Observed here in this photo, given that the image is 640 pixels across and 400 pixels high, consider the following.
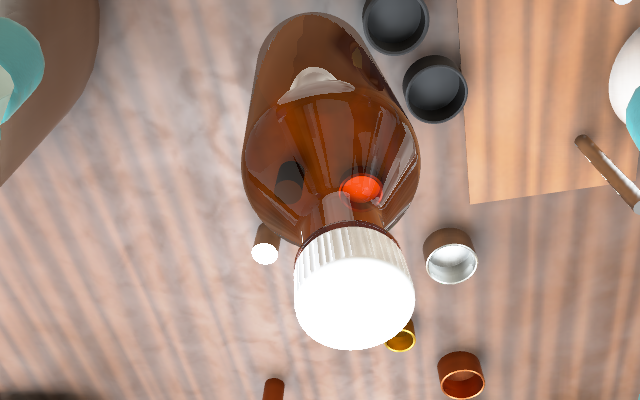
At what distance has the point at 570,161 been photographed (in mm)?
383

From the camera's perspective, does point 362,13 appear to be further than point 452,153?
No

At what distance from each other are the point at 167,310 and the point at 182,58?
0.23m

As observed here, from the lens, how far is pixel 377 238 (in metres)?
0.15

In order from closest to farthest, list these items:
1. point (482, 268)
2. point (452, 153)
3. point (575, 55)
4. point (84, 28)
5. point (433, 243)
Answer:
point (84, 28), point (575, 55), point (452, 153), point (433, 243), point (482, 268)

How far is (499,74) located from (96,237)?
33.9cm

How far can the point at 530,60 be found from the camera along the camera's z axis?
34.7cm

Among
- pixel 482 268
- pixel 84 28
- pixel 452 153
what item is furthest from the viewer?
pixel 482 268

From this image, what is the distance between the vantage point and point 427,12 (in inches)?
12.39

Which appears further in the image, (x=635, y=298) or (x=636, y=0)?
(x=635, y=298)

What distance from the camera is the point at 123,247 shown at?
0.44m

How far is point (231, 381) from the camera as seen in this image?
0.52 metres

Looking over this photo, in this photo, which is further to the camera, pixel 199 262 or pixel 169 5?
pixel 199 262

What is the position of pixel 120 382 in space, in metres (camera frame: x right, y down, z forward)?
(-0.202, 0.184, 0.532)

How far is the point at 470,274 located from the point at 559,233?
78 mm

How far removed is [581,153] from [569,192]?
3.4cm

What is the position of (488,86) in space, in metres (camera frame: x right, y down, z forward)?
(0.114, -0.077, 0.357)

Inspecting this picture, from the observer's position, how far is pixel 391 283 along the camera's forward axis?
14.3 centimetres

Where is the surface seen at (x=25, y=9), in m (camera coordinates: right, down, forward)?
(-0.139, -0.090, 0.249)

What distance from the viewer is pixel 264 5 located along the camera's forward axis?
0.34 meters

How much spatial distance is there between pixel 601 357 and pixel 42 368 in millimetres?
539

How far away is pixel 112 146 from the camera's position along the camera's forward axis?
395 millimetres

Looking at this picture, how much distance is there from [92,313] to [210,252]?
5.45 inches
